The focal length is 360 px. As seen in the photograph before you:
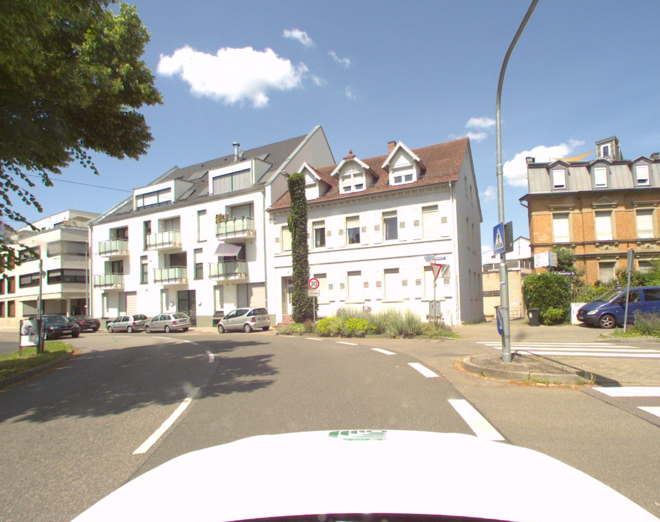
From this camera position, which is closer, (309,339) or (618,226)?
(309,339)

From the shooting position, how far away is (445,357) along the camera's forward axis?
8481mm

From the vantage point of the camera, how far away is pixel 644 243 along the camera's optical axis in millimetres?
21630

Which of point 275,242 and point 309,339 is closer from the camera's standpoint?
point 309,339

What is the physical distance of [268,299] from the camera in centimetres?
2677

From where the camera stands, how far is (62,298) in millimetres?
40396

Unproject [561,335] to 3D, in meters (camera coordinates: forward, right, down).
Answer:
(13.35, 9.00, 2.85)

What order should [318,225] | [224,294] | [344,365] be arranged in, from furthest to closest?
[224,294] > [318,225] > [344,365]

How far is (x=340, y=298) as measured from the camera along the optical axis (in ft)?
79.1

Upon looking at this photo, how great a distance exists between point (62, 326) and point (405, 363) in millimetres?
25362

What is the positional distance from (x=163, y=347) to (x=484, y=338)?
12999mm

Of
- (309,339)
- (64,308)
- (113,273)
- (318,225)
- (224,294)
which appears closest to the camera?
(309,339)

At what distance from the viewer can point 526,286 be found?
20022 millimetres

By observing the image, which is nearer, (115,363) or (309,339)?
(115,363)

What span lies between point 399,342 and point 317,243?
14206mm

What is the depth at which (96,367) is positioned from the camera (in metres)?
9.86

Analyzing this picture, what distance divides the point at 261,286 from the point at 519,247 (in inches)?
2399

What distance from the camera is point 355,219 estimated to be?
24.4 metres

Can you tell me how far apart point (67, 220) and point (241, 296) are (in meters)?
27.0

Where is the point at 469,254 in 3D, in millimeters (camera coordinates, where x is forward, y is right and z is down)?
(24842, 9760, -428)

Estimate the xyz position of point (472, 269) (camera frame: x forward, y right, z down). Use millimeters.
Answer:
(25504, 10263, 597)

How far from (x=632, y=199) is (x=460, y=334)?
54.4 ft

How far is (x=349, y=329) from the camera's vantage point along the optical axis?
15868 millimetres
